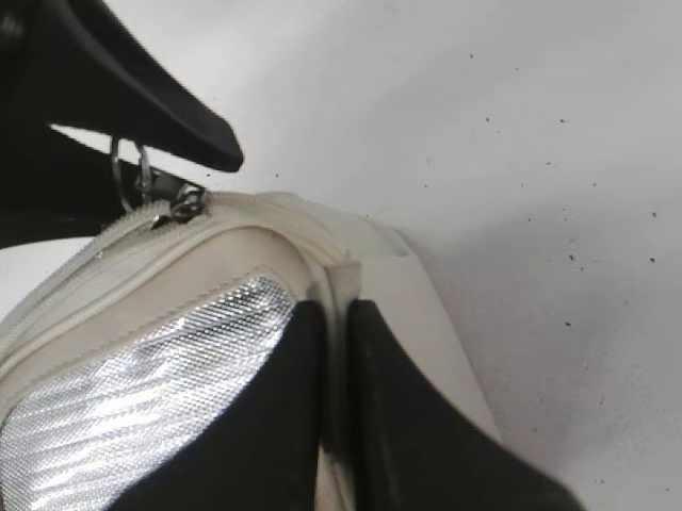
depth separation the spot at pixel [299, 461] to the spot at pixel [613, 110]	149 mm
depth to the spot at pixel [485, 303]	227 mm
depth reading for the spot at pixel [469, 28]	230 mm
